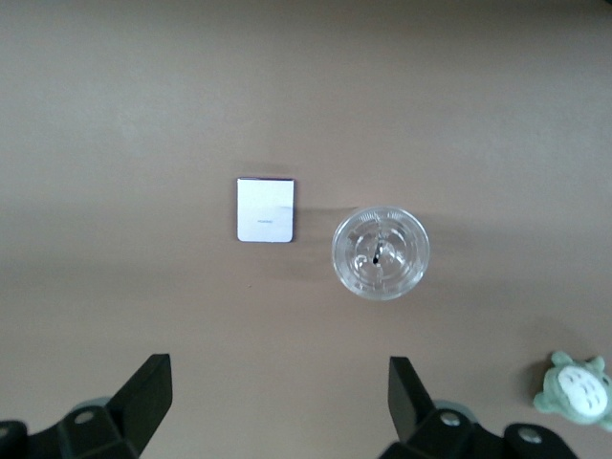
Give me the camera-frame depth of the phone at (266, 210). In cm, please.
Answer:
50
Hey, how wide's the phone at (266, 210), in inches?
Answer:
3
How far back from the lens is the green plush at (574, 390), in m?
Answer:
0.50
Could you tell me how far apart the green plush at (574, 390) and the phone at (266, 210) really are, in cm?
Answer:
48
